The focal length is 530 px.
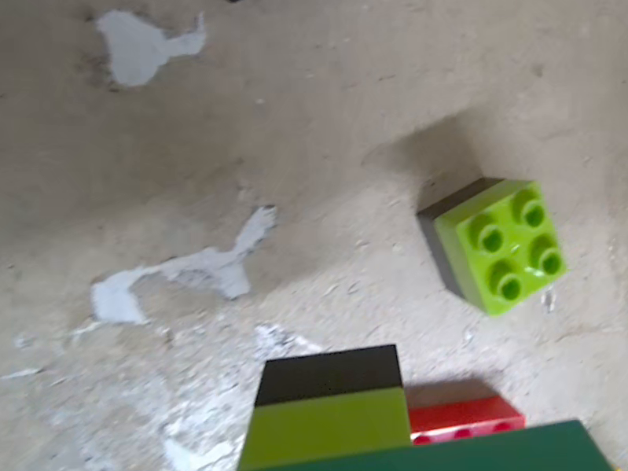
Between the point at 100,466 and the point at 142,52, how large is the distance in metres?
0.122

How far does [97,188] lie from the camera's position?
0.180 meters

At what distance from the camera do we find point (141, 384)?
188mm

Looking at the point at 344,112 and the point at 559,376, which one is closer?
the point at 344,112

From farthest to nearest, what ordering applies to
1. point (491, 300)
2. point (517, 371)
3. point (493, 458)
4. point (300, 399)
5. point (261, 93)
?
point (517, 371), point (261, 93), point (491, 300), point (300, 399), point (493, 458)

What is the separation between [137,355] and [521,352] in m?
0.140

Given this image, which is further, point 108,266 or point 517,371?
point 517,371

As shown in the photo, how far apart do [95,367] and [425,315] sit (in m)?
0.109

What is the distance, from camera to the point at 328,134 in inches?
7.32

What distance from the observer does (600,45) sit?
0.195 meters

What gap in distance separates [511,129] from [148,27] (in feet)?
0.417

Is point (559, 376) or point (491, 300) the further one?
point (559, 376)

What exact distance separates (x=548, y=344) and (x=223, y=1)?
0.170 meters

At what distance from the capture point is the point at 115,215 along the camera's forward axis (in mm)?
181

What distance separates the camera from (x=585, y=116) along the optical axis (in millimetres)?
198

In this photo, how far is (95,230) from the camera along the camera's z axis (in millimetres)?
181

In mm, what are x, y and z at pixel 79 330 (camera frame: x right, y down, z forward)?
(-68, 27, 184)

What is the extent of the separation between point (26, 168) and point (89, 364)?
58mm

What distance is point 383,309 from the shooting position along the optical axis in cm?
19.6

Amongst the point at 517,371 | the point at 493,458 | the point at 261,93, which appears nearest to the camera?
the point at 493,458

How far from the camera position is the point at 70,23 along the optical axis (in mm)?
173

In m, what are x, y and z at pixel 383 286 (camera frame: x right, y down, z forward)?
(0.027, 0.018, 0.195)

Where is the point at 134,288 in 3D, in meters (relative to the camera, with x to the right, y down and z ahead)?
(-0.053, 0.015, 0.184)
